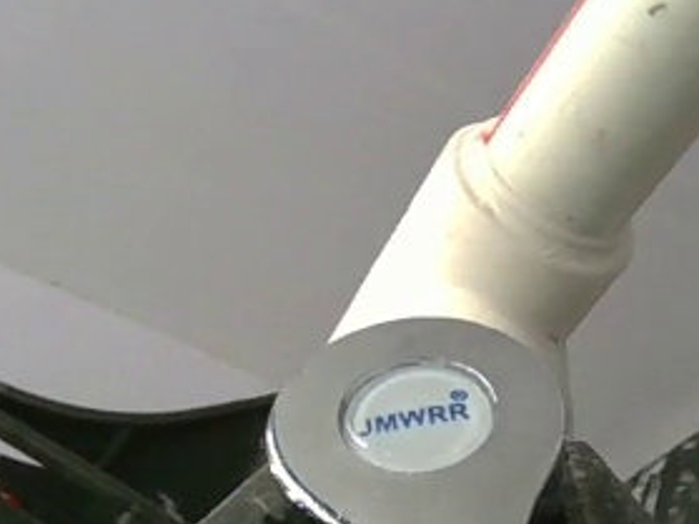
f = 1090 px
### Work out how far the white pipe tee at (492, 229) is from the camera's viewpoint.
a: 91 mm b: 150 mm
b

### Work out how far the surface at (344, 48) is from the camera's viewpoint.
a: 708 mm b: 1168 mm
a

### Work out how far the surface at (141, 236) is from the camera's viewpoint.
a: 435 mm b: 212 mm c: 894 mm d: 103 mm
c

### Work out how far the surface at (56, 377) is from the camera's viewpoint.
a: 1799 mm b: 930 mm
b

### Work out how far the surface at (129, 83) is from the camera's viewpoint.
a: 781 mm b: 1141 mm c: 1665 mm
a

